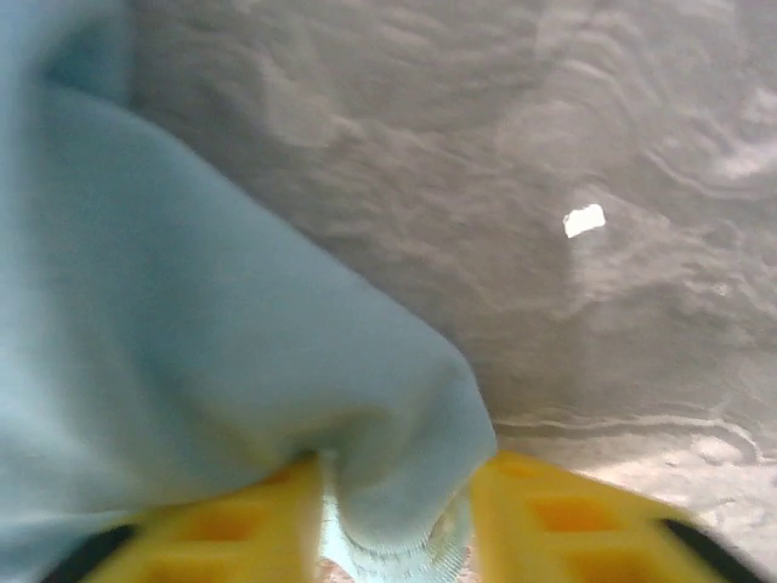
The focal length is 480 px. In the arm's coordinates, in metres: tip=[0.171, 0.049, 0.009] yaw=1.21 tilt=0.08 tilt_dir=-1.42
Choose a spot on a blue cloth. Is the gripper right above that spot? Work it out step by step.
Blue cloth: pixel (182, 364)
Going straight down, the gripper lands at: (395, 471)
Error right in the image ≈ -0.031 m
Error up in the image ≈ 0.032 m
Image right, in the arm's axes = (cos(yaw), sin(yaw)) = (cos(1.21), sin(1.21)) = (0.353, 0.936)
Image up, in the arm's axes = (-sin(yaw), cos(yaw)) = (-0.936, 0.353)
Move = error right * image right + error up * image up = -0.031 * (0.353, 0.936) + 0.032 * (-0.936, 0.353) = (-0.041, -0.018) m
Target = tip + move = (0.171, 0.049) + (-0.041, -0.018) = (0.130, 0.031) m
Length of the move = sqrt((-0.041)^2 + (-0.018)^2) = 0.045 m
Lined up (within 0.02 m)? 0.045 >= 0.02, so no
